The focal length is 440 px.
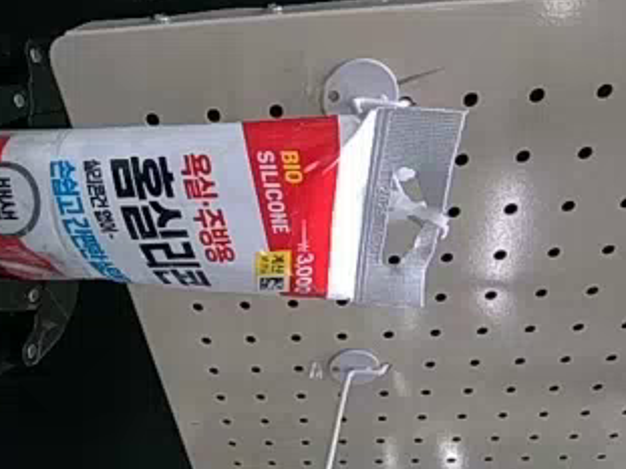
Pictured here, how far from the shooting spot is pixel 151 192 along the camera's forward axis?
87mm

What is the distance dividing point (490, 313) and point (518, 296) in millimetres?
18

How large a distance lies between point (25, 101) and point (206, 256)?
69 millimetres

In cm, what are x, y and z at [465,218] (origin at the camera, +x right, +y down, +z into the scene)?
(7.9, -0.8, 23.2)

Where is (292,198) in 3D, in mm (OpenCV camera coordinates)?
(-4, -8, 90)

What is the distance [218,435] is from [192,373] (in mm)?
74

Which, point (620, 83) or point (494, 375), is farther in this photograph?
point (494, 375)

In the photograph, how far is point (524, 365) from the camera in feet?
0.968

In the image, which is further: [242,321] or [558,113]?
[242,321]

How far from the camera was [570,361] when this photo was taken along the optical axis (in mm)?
293

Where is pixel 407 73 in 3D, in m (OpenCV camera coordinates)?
(0.041, -0.070, 0.192)

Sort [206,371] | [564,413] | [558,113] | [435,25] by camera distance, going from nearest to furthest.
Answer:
[435,25], [558,113], [206,371], [564,413]

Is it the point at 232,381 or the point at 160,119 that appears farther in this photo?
the point at 232,381

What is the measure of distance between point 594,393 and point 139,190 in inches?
13.52

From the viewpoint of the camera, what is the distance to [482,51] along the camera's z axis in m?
0.188

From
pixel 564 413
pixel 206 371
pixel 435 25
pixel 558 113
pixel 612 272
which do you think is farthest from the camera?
pixel 564 413

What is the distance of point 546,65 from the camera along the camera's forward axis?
19.3cm

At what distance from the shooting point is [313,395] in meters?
0.308

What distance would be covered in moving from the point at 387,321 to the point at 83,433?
11.17 inches

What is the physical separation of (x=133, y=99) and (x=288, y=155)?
137mm

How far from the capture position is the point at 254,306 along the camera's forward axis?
0.263 meters

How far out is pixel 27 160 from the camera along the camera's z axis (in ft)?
0.285

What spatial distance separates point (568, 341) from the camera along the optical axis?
284 millimetres
